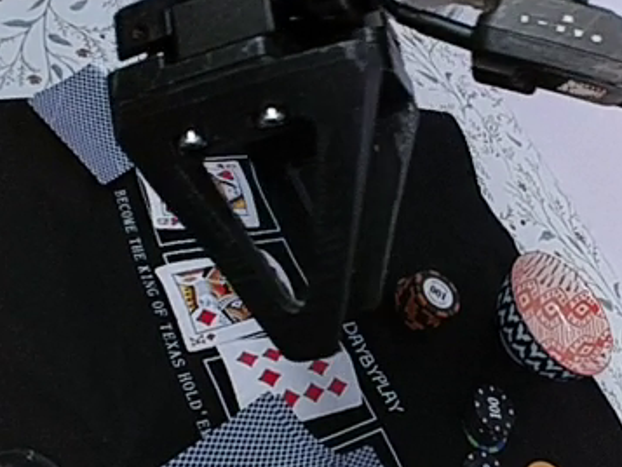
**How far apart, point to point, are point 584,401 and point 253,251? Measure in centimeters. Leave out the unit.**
42.9

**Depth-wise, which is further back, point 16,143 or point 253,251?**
point 16,143

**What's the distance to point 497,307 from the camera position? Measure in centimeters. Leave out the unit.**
44.7

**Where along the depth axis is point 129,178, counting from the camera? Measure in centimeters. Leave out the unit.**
40.1

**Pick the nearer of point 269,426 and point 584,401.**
point 269,426

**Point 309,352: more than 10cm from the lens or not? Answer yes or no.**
yes

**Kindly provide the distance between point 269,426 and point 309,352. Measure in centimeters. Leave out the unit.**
19.8

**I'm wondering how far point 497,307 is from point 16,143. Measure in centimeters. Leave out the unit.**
37.5

